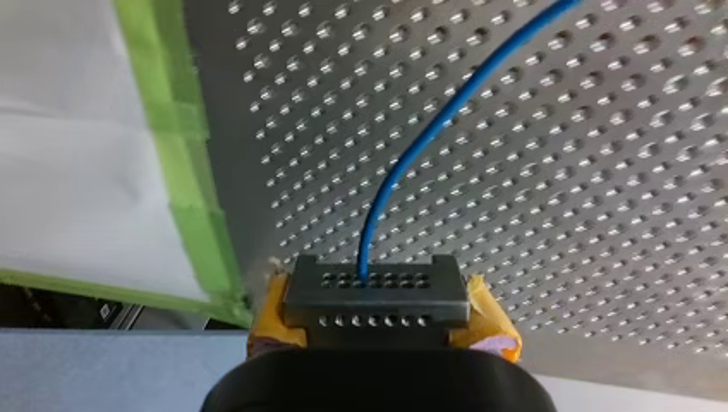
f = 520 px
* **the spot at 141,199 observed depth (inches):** 16.1
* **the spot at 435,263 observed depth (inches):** 5.0
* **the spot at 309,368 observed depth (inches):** 3.3
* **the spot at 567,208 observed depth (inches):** 12.8
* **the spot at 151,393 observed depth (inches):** 21.6
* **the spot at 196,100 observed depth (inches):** 13.0
